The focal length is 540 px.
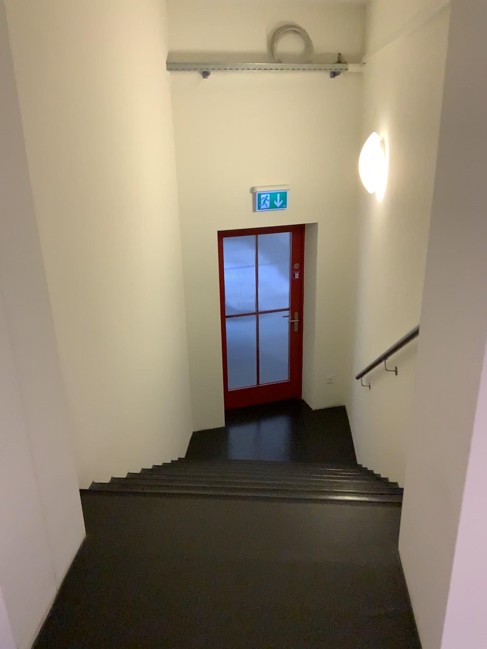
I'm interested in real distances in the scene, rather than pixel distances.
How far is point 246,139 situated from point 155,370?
7.49 ft

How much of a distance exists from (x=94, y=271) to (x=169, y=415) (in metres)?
1.94

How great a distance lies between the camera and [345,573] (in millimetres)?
1961

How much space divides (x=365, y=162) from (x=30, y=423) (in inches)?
125

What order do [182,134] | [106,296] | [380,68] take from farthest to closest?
1. [182,134]
2. [380,68]
3. [106,296]

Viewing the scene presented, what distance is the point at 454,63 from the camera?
1.32 m

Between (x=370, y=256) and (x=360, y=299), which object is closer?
(x=370, y=256)

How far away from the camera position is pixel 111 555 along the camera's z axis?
6.77 ft

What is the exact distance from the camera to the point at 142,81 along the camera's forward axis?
3.59 metres

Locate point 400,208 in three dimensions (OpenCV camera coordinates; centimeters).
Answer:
(92, -64, 313)

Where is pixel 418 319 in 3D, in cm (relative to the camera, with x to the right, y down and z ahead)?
(69, 1, 212)

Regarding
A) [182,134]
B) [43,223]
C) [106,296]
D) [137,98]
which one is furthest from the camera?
[182,134]

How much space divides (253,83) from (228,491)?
3.61 m

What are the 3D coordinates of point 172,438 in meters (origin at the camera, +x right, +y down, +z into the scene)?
(-0.59, 1.02, 4.53)

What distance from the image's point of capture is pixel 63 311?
93.7 inches

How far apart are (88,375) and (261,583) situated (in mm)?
1335

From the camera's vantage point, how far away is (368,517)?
7.36 ft

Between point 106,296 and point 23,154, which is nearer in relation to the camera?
point 23,154

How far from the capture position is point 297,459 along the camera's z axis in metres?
4.62

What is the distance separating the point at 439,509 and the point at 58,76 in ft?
7.23

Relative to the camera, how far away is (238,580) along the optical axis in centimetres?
194

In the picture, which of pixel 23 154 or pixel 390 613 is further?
pixel 390 613

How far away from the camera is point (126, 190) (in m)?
3.26
